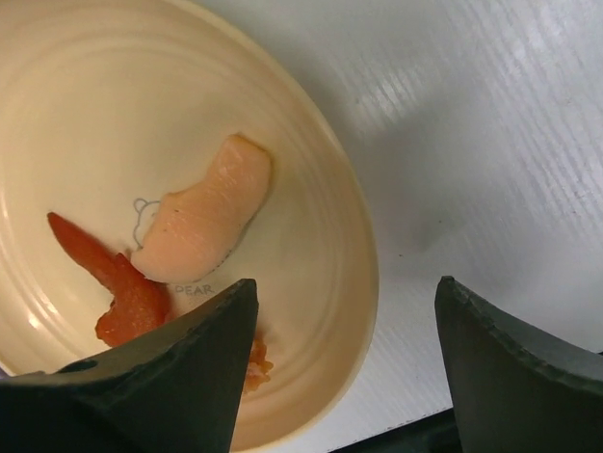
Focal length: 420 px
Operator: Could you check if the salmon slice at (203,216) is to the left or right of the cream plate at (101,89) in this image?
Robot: Right
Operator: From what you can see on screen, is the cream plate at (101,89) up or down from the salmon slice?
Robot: Up
